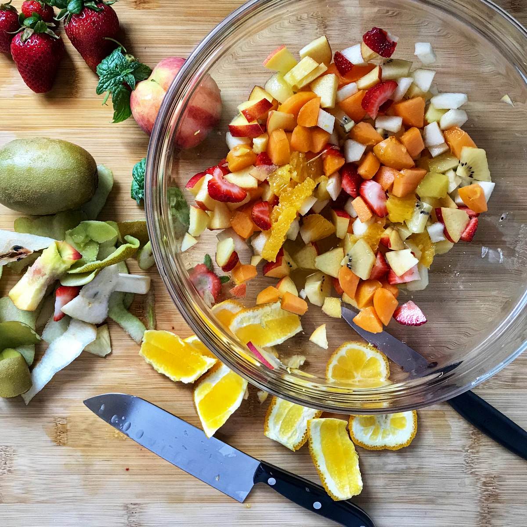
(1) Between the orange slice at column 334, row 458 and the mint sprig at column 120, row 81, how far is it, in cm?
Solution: 33.5 centimeters
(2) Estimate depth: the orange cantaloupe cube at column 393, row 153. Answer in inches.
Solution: 21.6 inches
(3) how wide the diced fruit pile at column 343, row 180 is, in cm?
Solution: 22.4 centimeters
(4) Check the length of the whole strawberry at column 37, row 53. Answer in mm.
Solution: 60 millimeters
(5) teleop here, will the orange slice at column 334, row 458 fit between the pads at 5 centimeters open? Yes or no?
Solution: Yes
